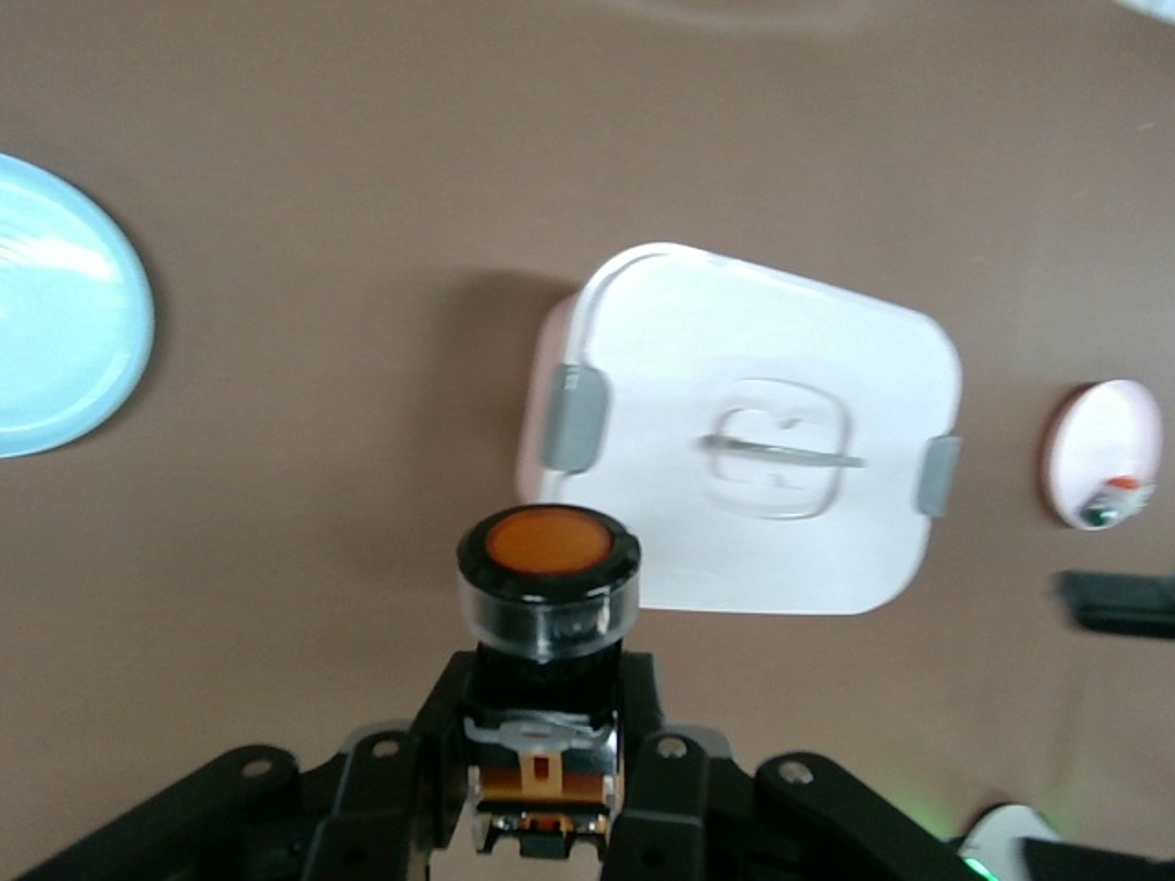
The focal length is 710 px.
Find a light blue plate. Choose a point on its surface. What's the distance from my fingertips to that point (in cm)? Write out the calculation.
Where the fingertips would meet: at (548, 717), depth ~ 16.4 cm
Light blue plate: at (76, 294), depth ~ 45.1 cm
Ahead = object depth - fingertip depth = 45.1 - 16.4 = 28.7 cm
Right of the fingertips ~ -32.1 cm
Down from the fingertips ~ -16.1 cm
Straight-line distance = sqrt(ahead**2 + right**2 + down**2) = sqrt(28.7**2 + (-32.1)**2 + (-16.1)**2) = 46.0 cm
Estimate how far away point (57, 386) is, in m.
0.454
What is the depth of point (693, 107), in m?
0.593
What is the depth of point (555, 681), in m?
0.129
